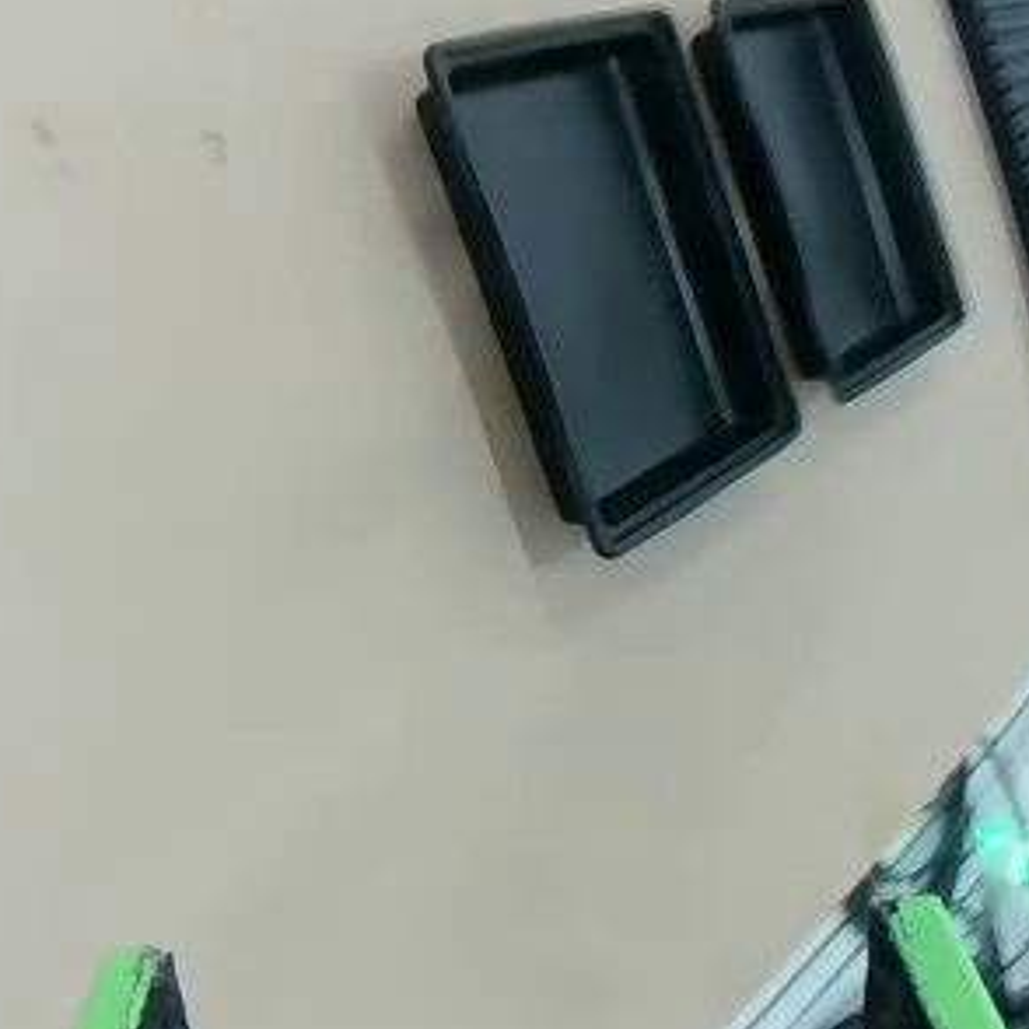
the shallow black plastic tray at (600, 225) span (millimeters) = 189
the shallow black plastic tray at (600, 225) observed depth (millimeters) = 487
